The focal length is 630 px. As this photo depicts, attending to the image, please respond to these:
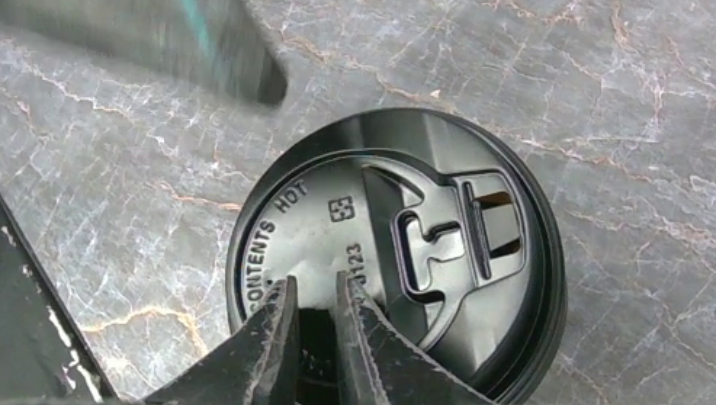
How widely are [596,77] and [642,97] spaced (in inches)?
0.87

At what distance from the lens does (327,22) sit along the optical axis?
13.87 inches

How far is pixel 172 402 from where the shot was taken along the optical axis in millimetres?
76

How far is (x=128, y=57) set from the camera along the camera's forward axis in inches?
5.03

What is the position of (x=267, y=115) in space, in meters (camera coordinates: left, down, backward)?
(0.049, -0.047, -0.337)

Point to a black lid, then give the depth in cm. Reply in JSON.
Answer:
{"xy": [394, 257], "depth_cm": 15.0}

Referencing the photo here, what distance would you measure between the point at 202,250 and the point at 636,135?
20.7 cm

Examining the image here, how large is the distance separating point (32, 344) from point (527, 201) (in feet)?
0.926

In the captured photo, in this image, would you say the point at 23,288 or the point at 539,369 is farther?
the point at 23,288

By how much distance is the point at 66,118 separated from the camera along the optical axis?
0.385 m

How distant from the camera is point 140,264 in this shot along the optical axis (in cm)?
32.1

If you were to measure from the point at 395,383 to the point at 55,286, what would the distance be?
0.301 metres

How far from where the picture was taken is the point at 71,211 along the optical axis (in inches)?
13.82

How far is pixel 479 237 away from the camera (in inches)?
5.74

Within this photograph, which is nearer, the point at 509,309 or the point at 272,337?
the point at 272,337

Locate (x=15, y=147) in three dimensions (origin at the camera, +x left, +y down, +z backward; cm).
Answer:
(21.9, -3.5, -38.8)

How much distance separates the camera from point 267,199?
0.167 meters

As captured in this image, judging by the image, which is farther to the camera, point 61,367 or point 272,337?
point 61,367
